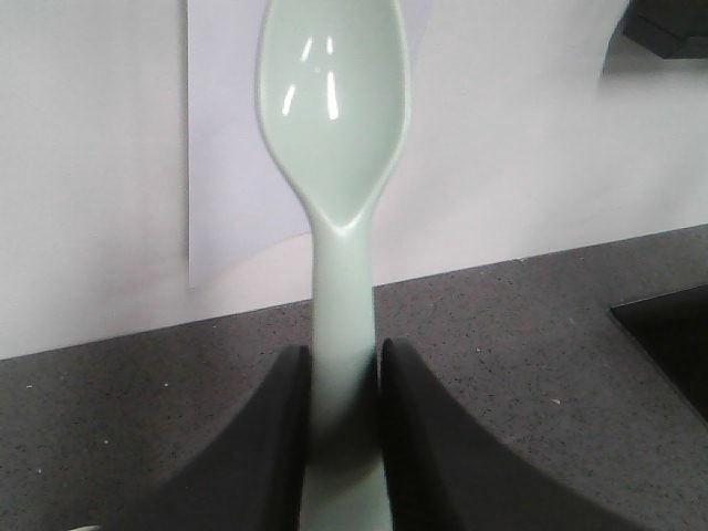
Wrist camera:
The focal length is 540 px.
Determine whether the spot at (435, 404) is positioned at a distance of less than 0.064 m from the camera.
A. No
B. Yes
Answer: A
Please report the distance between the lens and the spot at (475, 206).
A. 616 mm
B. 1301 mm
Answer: A
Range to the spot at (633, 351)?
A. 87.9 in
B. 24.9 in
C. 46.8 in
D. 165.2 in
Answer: B
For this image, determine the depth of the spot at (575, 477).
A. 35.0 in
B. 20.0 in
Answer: B
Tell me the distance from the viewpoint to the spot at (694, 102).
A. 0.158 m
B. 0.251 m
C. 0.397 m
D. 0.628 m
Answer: D
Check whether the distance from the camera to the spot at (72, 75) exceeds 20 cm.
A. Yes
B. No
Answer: A
